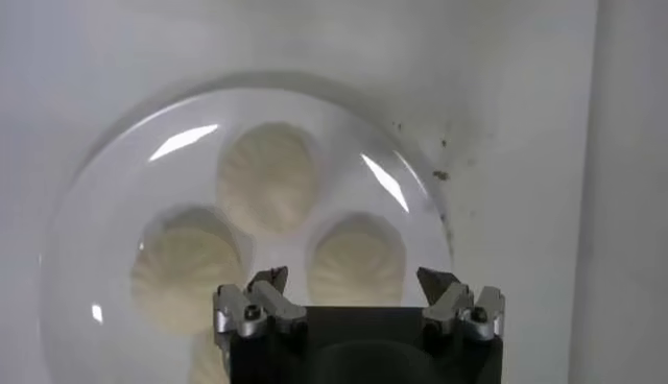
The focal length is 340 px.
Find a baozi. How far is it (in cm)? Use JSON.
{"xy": [265, 189], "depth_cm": 27.9}
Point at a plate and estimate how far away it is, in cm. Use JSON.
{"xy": [125, 188], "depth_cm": 25.8}
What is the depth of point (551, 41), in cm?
32.7
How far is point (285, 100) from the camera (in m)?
0.271
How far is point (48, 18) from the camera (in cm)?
26.4
